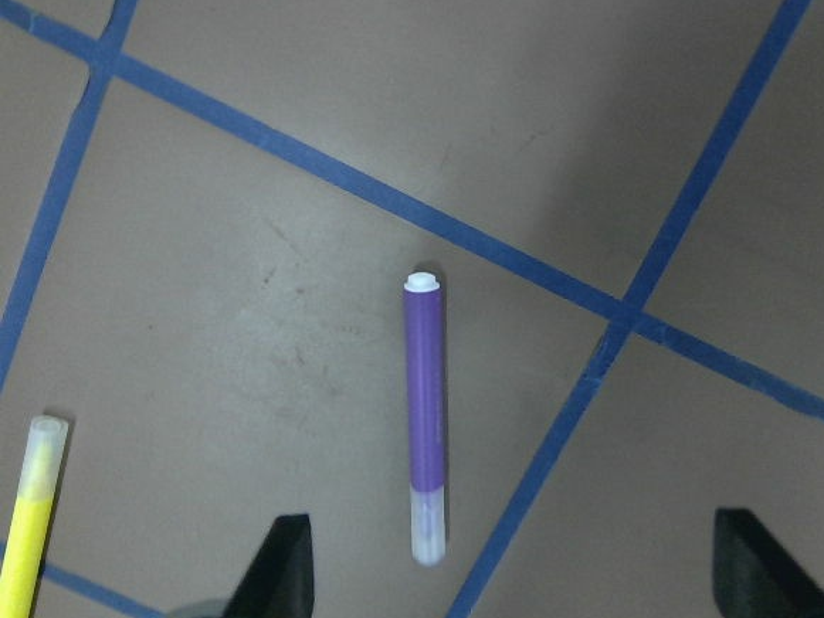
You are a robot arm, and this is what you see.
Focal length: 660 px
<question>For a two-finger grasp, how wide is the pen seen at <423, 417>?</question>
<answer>About 1.7 cm.</answer>
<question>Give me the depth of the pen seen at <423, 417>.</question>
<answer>About 28.9 cm.</answer>
